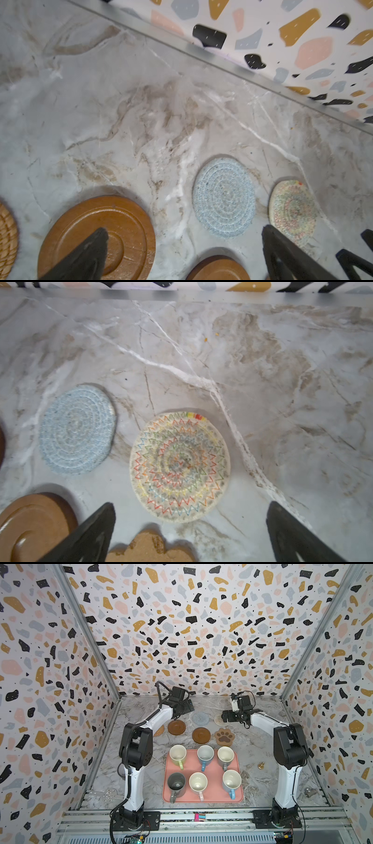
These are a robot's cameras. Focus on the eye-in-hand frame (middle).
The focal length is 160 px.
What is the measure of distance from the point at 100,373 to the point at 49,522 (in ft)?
0.560

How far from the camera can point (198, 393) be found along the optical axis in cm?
18.3

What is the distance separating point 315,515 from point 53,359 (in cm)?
36.8

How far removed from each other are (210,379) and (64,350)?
0.736 ft

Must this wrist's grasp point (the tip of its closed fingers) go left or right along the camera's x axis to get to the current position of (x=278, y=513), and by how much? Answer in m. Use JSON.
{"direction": "right", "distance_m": 0.047}

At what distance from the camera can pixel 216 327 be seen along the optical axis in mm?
199

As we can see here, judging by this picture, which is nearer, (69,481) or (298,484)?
(298,484)

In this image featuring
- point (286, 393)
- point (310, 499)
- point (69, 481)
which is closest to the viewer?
point (310, 499)

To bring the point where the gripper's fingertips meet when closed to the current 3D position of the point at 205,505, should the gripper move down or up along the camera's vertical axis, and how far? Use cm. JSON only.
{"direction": "down", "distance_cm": 2.4}

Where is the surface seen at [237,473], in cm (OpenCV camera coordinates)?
(5.1, 4.8, 15.6)

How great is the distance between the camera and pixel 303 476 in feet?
0.474

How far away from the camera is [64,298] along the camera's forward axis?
267mm

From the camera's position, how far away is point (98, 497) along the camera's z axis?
0.583 ft

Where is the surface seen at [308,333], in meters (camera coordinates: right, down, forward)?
(0.140, -0.095, 0.174)

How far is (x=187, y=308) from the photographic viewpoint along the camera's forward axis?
0.214 m

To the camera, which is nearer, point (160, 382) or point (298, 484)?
point (298, 484)

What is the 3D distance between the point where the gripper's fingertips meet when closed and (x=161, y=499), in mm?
73

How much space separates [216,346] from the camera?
0.193 meters

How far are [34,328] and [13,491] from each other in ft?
0.768

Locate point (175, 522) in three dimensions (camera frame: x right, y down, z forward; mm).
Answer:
(-10, 89, 150)

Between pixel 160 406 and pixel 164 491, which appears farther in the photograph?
pixel 160 406

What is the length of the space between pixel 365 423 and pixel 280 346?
0.352ft

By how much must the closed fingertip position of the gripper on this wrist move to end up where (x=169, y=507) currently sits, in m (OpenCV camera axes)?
(-0.018, 0.029, 0.060)

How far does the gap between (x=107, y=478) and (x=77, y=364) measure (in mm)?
158

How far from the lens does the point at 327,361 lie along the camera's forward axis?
163 millimetres

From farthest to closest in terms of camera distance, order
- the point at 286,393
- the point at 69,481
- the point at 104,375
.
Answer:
the point at 104,375 > the point at 69,481 > the point at 286,393

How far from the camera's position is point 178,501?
15.6 cm
